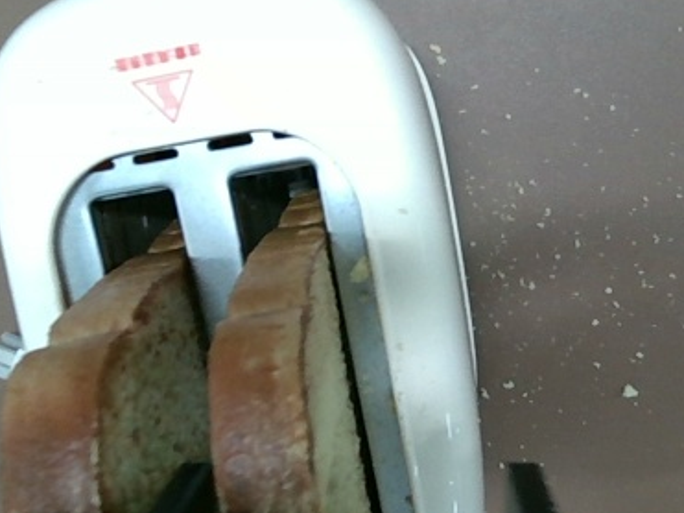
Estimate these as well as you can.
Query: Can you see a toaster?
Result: Yes.
